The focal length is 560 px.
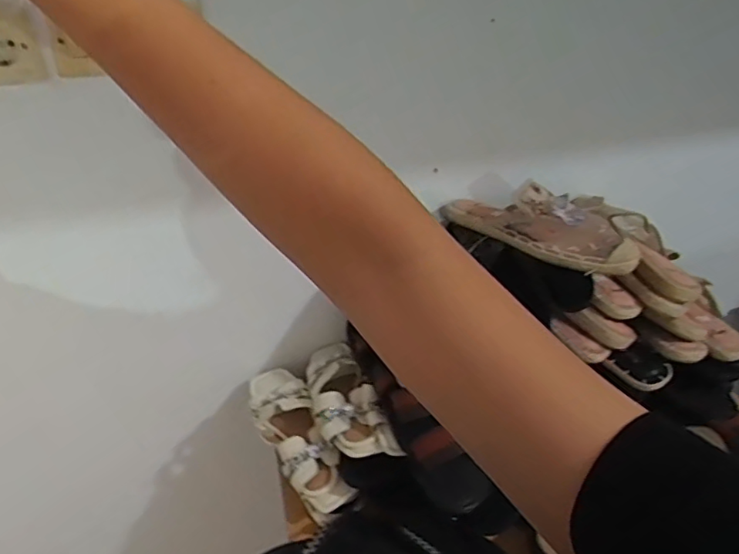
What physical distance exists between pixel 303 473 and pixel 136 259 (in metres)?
0.38

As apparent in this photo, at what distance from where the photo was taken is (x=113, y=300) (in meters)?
0.81

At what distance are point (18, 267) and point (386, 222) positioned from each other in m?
0.67

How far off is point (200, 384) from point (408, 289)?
0.74m

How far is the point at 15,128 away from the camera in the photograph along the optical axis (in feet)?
2.13

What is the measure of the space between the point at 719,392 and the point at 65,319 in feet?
3.12

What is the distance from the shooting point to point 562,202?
28.67 inches

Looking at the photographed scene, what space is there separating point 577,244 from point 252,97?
58.7 centimetres

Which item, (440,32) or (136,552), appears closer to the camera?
(440,32)

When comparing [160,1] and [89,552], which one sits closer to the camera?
[160,1]

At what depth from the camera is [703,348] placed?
773 mm

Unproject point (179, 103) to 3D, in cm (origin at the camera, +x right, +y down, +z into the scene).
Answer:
(-8.6, -7.8, 25.1)

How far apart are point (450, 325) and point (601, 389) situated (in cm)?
7.5

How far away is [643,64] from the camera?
0.69m

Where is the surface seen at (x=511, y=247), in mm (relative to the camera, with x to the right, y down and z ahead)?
(197, -41, 771)

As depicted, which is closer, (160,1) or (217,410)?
(160,1)

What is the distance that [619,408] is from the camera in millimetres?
247

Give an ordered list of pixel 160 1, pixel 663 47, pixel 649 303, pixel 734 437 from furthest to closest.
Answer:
pixel 734 437 → pixel 649 303 → pixel 663 47 → pixel 160 1

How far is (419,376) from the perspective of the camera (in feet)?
0.89

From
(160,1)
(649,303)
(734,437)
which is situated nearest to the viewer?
(160,1)

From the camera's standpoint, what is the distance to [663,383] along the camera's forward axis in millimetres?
760

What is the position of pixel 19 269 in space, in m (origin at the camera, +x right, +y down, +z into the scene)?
(-0.464, -0.010, 0.737)

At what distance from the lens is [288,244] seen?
287 mm
